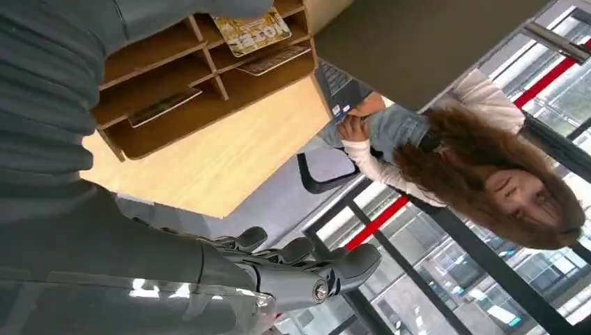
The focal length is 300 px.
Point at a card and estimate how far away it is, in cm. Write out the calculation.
Location: (257, 68)
Edge pixels: (246, 72), (309, 47)
Size in the image = sqrt((309 - 246)^2 + (72 - 47)^2) = 68 px
Actual size: about 5.9 cm
Distance = focal length * actual size / size in the image = 300 * 5.9 / 68 = 26.0 cm
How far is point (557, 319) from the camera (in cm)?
268.8
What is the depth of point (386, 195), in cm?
374.5
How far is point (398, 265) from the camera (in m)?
3.375
